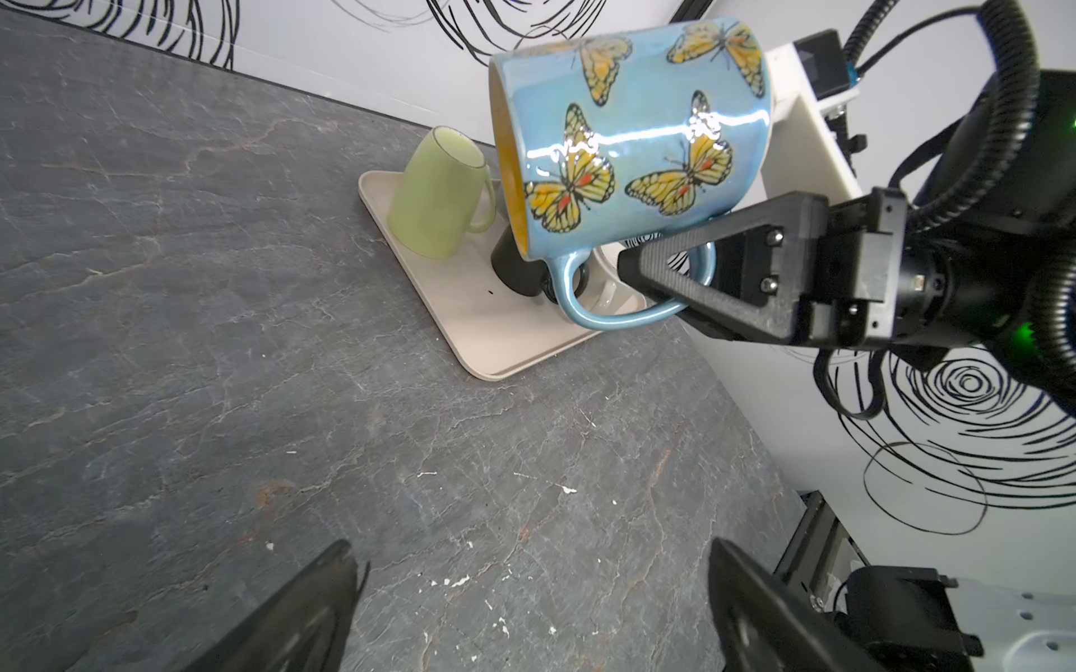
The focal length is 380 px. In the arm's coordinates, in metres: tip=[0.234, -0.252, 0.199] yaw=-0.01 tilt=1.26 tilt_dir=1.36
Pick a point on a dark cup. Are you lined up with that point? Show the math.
Dark cup: pixel (513, 271)
Going straight down, the gripper lands at: (352, 635)
Offset right in the image ≈ 0.075 m
Offset up in the image ≈ 0.333 m
Image right, in the arm's axes = (cos(yaw), sin(yaw)) = (cos(-0.01), sin(-0.01)) = (1.000, -0.010)
Image up, in the arm's axes = (-sin(yaw), cos(yaw)) = (0.010, 1.000)
Move = offset right × image right + offset up × image up = 0.075 × (1.000, -0.010) + 0.333 × (0.010, 1.000) = (0.078, 0.332) m
Goal = tip + move = (0.234, -0.252) + (0.078, 0.332) = (0.312, 0.080) m
Distance to move = √(0.078² + 0.332²) = 0.341 m
Lined up (within 0.02 m)? 0.341 ≥ 0.02, so no
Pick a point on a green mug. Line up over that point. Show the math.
Green mug: pixel (436, 197)
Going straight down, the gripper lands at: (352, 635)
Offset right in the image ≈ -0.036 m, after correcting for the viewing angle (in raw pixels, the point is right of the landing spot)
Offset up in the image ≈ 0.317 m
Image right, in the arm's axes = (cos(yaw), sin(yaw)) = (cos(-0.01), sin(-0.01)) = (1.000, -0.010)
Image up, in the arm's axes = (-sin(yaw), cos(yaw)) = (0.010, 1.000)
Move = offset right × image right + offset up × image up = -0.036 × (1.000, -0.010) + 0.317 × (0.010, 1.000) = (-0.033, 0.317) m
Goal = tip + move = (0.234, -0.252) + (-0.033, 0.317) = (0.201, 0.065) m
Distance to move = √((-0.033)² + 0.317²) = 0.319 m
Lined up before the move (within 0.02 m)? 0.319 ≥ 0.02, so no
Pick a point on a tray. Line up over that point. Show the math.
Tray: pixel (466, 325)
Going straight down, the gripper lands at: (352, 635)
Offset right in the image ≈ 0.037 m
Offset up in the image ≈ 0.245 m
Image right, in the arm's axes = (cos(yaw), sin(yaw)) = (cos(-0.01), sin(-0.01)) = (1.000, -0.010)
Image up, in the arm's axes = (-sin(yaw), cos(yaw)) = (0.010, 1.000)
Move = offset right × image right + offset up × image up = 0.037 × (1.000, -0.010) + 0.245 × (0.010, 1.000) = (0.039, 0.245) m
Goal = tip + move = (0.234, -0.252) + (0.039, 0.245) = (0.273, -0.007) m
Distance to move = √(0.039² + 0.245²) = 0.248 m
Lined up before the move (within 0.02 m)? 0.248 ≥ 0.02, so no
